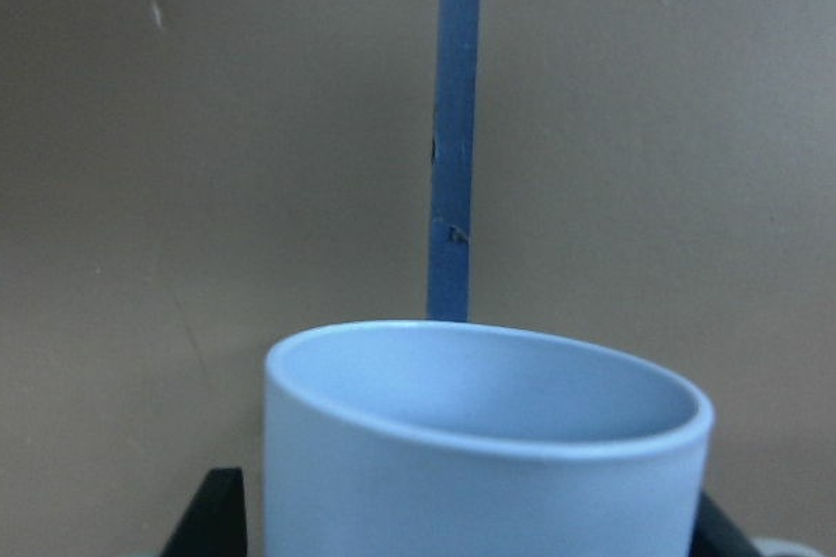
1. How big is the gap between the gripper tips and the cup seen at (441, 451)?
approx 5.4 cm
